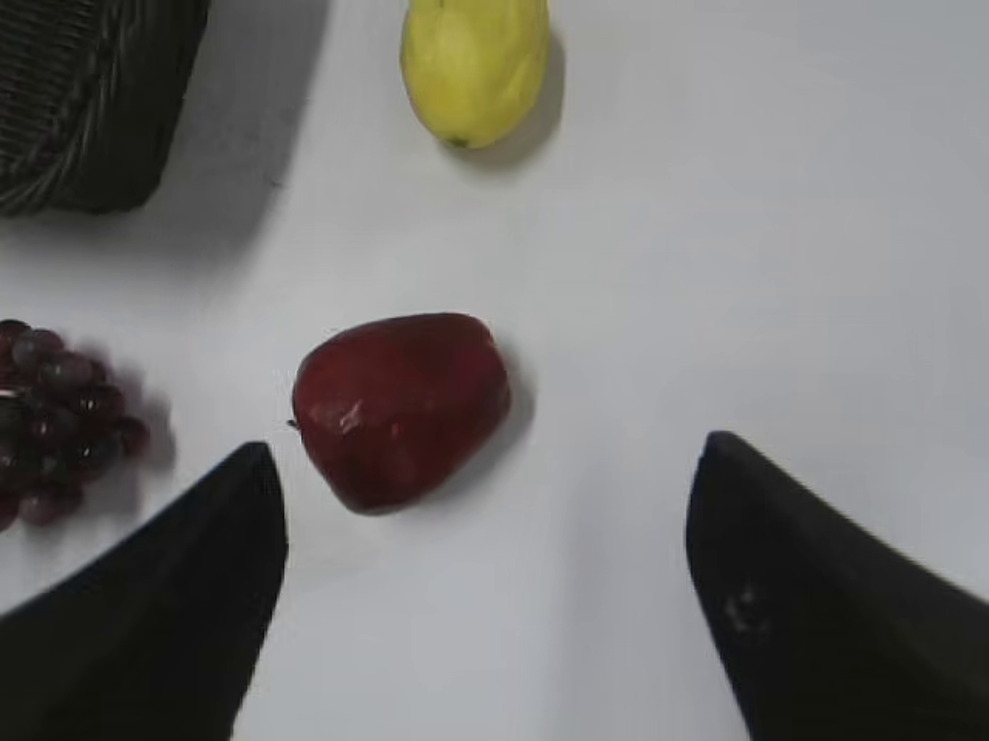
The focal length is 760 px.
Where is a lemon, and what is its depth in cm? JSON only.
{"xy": [475, 64], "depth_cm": 29.1}
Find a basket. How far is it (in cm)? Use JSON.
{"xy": [87, 108], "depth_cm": 27.6}
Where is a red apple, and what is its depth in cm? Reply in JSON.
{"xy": [399, 408], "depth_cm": 25.8}
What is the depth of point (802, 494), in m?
0.097
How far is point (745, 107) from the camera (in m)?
0.333
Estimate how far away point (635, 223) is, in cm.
33.0
